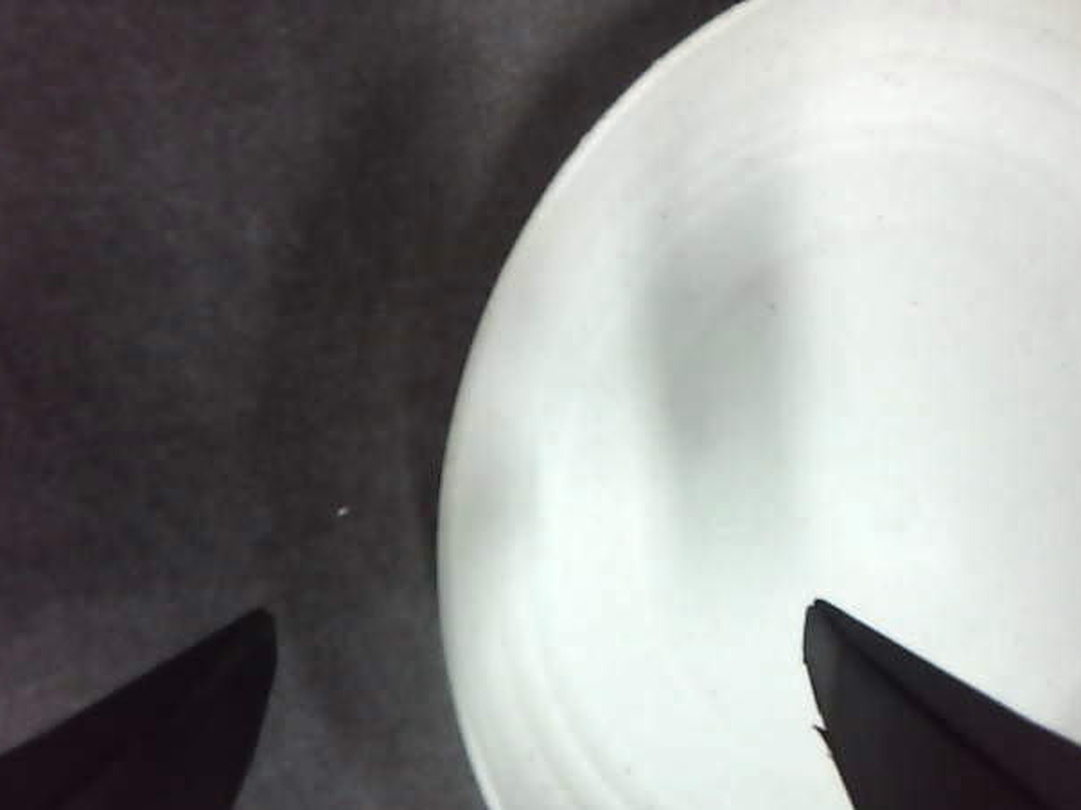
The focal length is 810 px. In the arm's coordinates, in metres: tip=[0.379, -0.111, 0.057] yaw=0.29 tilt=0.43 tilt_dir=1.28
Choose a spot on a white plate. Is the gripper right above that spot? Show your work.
White plate: at (787, 360)
Spot straight below the gripper: (524, 604)
Offset right in the picture ≈ 0.057 m
Offset up in the picture ≈ 0.044 m
Picture right, in the arm's axes = (cos(yaw), sin(yaw)) = (cos(0.29), sin(0.29)) = (0.958, 0.286)
Picture up, in the arm's axes = (-sin(yaw), cos(yaw)) = (-0.286, 0.958)
Move = offset right * picture right + offset up * picture up = 0.057 * (0.958, 0.286) + 0.044 * (-0.286, 0.958) = (0.042, 0.058) m
Target = tip + move = (0.379, -0.111) + (0.042, 0.058) = (0.421, -0.053) m
Length of the move = sqrt(0.042^2 + 0.058^2) = 0.072 m
Lined up (within 0.02 m)? 0.072 >= 0.02, so no
